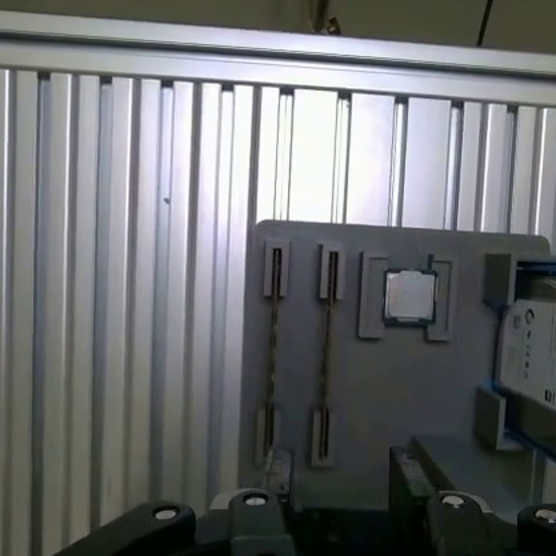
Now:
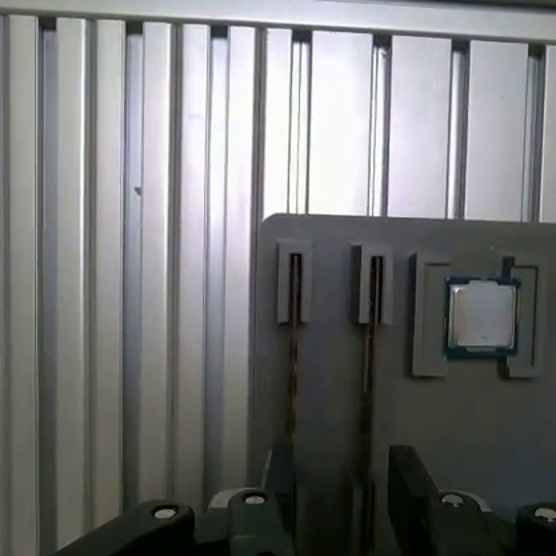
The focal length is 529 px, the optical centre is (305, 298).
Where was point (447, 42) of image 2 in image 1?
[391, 98]
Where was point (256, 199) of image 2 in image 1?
[251, 208]
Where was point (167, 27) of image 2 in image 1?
[190, 85]
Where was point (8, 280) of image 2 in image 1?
[74, 262]
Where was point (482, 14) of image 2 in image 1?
[417, 77]
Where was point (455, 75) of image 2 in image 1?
[398, 121]
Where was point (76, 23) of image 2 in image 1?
[126, 81]
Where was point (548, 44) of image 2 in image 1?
[465, 101]
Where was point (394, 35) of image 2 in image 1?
[353, 93]
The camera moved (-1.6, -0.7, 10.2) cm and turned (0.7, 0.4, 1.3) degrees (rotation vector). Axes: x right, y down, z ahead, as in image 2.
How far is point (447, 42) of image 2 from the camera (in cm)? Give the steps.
Same point in image 1: (391, 98)
Lens distortion: small
Corrected for the turn = (391, 98) rotated by (-0.7, -0.4, -1.3) degrees = (382, 104)
Disparity in x = 382 − 447 = -65 px
Pixels from centre = 382 − 305 = 77 px
Depth = (focal length × move right − pixels from centre × move ahead) ÷ disparity = (529 × (-1.6) − 77 × 10.2) ÷ (-65) = (-846.4 − 785.4) ÷ (-65) = -1631.8 ÷ (-65) = 25.1 cm
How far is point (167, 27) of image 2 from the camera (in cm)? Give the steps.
Same point in image 1: (190, 85)
Lens distortion: small
Corrected for the turn = (190, 85) rotated by (-0.7, -0.4, -1.3) degrees = (182, 95)
Disparity in y = 95 − 27 = 68 px
Pixels from centre = 95 − 298 = -203 px
Depth = (focal length × move down − pixels from centre × move ahead) ÷ disparity = (529 × (-0.7) − (-203) × 10.2) ÷ 68 = (-370.3 − (-2070.6)) ÷ 68 = 1700.3 ÷ 68 = 25.0 cm
